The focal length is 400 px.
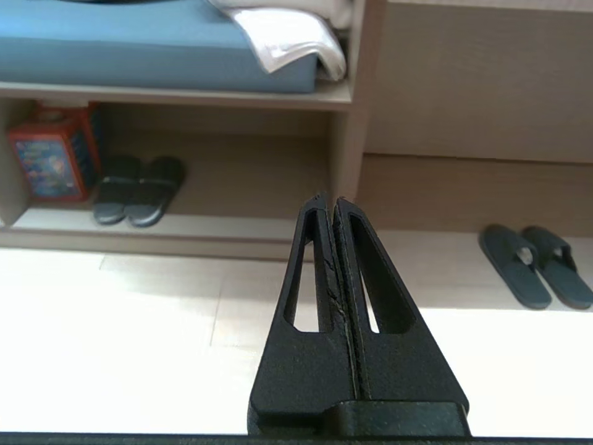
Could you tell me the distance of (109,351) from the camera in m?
0.808

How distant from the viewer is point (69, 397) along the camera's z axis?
73.6cm

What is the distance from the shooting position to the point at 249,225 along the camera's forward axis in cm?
100.0

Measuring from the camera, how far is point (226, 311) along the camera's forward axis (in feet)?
2.929

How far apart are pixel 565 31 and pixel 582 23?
0.045 m

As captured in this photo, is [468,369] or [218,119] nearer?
[468,369]

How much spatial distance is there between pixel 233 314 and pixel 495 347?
0.572 m

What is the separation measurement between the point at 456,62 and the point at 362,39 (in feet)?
2.179

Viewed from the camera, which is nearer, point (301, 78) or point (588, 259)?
point (301, 78)

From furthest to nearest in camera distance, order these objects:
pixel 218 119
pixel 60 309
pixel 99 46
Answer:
1. pixel 218 119
2. pixel 60 309
3. pixel 99 46

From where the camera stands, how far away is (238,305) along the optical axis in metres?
0.906

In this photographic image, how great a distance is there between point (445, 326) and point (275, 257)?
0.429m

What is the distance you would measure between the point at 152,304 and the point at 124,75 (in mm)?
485

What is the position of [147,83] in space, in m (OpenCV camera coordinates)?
(-0.279, -0.261, 0.747)

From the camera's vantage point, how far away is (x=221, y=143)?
1.266 metres

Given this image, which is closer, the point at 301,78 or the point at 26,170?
the point at 301,78

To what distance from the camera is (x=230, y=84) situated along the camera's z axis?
0.745 metres

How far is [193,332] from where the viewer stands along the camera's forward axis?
849 millimetres

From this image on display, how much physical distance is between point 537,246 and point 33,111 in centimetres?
132.4

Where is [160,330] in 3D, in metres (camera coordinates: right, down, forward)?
(-0.288, 0.230, 0.849)

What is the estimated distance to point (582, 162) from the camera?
138.1 cm

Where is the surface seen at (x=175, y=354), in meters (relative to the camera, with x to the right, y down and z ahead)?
(-0.247, 0.268, 0.810)

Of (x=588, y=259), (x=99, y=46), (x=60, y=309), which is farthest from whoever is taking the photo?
(x=588, y=259)
